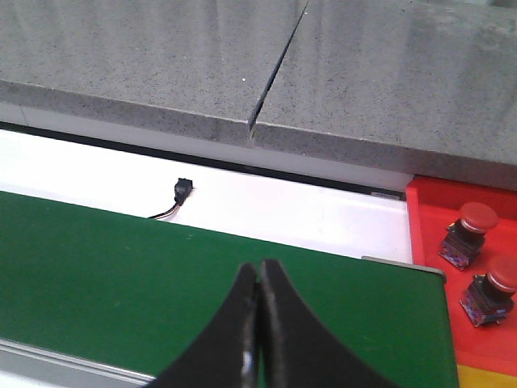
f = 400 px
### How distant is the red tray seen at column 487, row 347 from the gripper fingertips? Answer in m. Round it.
The red tray seen at column 487, row 347 is 0.38 metres away.

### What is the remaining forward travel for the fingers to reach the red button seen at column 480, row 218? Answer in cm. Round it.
It's 29 centimetres.

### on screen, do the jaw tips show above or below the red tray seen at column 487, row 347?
In the photo, the jaw tips are above the red tray seen at column 487, row 347.

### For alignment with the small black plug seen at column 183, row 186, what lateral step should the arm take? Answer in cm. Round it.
Around 10 centimetres to the left.

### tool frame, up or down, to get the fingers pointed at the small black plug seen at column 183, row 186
It's down in the gripper's frame.

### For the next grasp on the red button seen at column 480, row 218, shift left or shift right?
Looks like right.

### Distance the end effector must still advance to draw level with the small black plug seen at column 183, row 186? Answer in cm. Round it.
Around 40 centimetres to go.

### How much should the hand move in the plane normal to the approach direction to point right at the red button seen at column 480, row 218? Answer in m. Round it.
You'd move 0.23 metres to the right and 0.11 metres down.

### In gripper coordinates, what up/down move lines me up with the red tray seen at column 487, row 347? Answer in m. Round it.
In the end effector's frame, the vertical correction needed to align with the red tray seen at column 487, row 347 is 0.22 metres down.

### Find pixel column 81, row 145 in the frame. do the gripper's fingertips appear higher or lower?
In the frame, the gripper's fingertips appear lower than pixel column 81, row 145.

